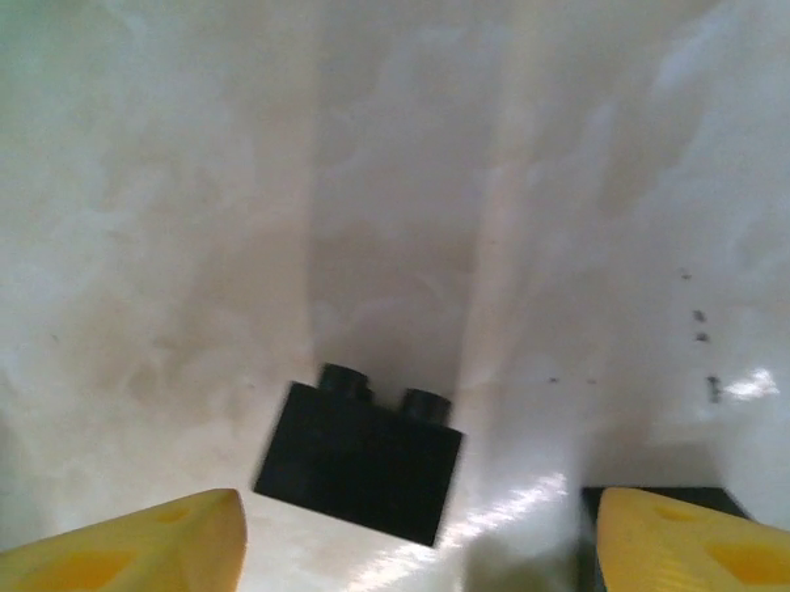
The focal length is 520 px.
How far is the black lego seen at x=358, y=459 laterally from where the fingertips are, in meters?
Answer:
For the black lego seen at x=358, y=459: 0.011 m left.
